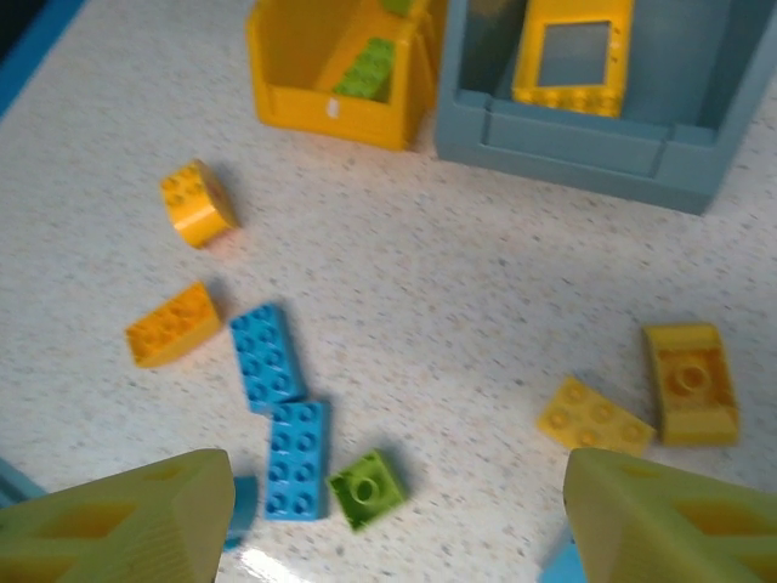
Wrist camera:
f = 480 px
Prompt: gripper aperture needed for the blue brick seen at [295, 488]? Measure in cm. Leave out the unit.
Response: 3.2

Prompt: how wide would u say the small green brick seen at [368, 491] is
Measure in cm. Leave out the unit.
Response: 3.3

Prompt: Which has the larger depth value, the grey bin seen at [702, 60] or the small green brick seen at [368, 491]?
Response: grey bin

